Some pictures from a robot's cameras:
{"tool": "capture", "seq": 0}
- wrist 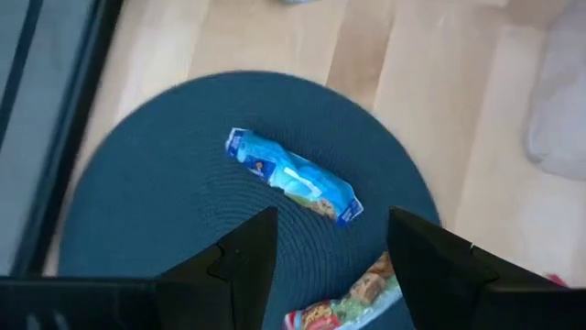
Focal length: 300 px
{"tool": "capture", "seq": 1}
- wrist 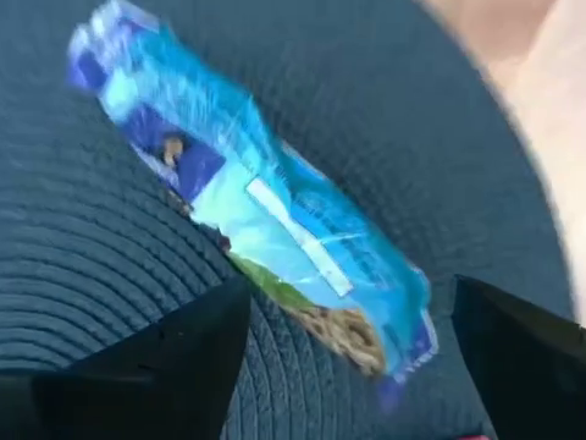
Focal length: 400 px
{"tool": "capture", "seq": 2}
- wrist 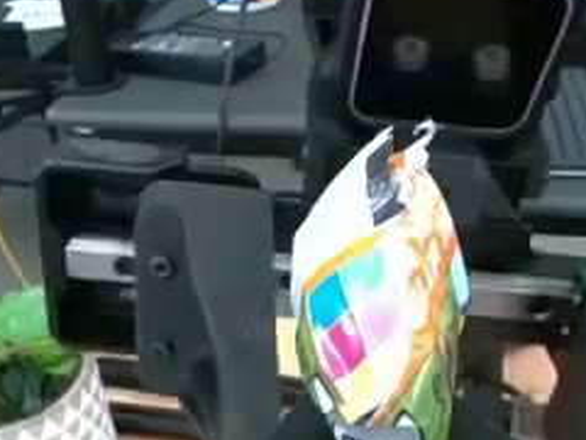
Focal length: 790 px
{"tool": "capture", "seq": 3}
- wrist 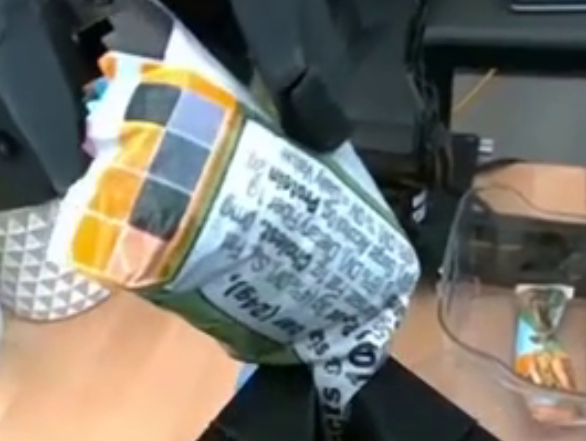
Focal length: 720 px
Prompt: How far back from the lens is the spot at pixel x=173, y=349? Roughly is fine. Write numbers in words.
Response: fifty-nine centimetres

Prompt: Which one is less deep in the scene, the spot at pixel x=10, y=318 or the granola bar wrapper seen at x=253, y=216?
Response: the granola bar wrapper seen at x=253, y=216

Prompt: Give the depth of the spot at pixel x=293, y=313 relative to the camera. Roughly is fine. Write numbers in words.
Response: nine centimetres

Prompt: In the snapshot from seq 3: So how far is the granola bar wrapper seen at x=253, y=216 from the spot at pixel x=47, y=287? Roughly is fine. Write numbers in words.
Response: fifty-six centimetres

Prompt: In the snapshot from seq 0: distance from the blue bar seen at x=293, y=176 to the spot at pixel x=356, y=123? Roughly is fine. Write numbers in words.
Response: eight centimetres

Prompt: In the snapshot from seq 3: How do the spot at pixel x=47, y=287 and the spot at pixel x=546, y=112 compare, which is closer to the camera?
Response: the spot at pixel x=47, y=287

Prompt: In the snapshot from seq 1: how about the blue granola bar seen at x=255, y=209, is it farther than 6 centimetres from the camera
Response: yes

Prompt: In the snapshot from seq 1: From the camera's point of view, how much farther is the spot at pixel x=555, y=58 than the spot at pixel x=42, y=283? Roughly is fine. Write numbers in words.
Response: two centimetres

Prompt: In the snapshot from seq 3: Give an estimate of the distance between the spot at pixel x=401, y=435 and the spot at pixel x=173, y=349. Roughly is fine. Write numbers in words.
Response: fifty-four centimetres

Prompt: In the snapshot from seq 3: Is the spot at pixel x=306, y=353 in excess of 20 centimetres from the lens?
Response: no

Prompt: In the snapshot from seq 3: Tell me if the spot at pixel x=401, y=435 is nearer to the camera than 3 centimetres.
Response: no

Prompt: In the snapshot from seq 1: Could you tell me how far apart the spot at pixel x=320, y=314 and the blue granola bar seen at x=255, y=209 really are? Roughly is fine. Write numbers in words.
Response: three centimetres

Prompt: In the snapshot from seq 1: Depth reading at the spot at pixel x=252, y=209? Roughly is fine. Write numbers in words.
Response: ten centimetres

